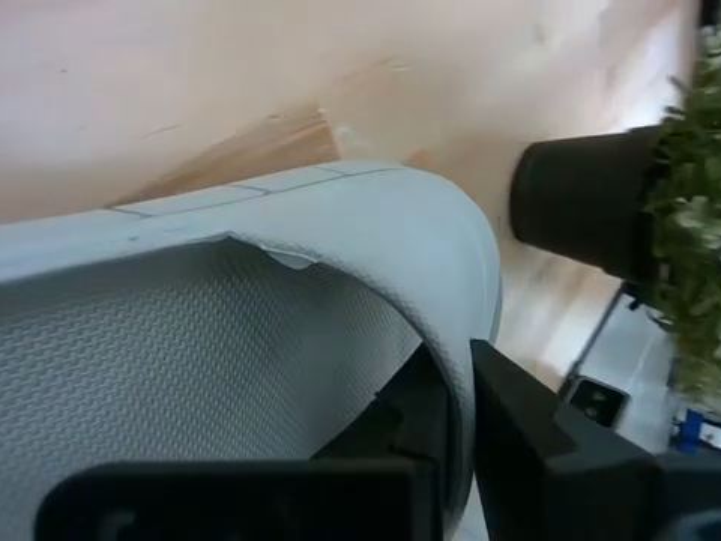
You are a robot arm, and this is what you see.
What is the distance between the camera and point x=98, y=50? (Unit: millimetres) About 132 millimetres from the camera.
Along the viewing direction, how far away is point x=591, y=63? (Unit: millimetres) Estimated at 339 millimetres.
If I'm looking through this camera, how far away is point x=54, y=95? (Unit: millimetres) Around 128 millimetres.
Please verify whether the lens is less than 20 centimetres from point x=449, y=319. Yes
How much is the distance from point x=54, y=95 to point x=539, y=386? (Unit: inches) My estimate is 5.2 inches.
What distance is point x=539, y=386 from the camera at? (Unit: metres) Point x=539, y=386 sits about 0.077 metres away.
